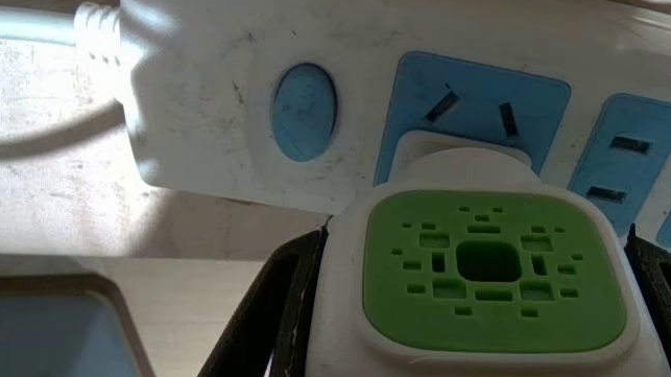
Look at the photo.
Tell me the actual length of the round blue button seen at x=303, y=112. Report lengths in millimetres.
About 21 mm.
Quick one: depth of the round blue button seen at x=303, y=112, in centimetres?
13.7 cm or so.
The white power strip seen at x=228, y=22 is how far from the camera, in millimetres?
Its depth is about 125 mm.
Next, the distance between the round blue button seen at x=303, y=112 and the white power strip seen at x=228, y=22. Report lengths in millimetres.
Approximately 22 mm.
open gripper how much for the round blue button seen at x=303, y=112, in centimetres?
1.3 cm wide.
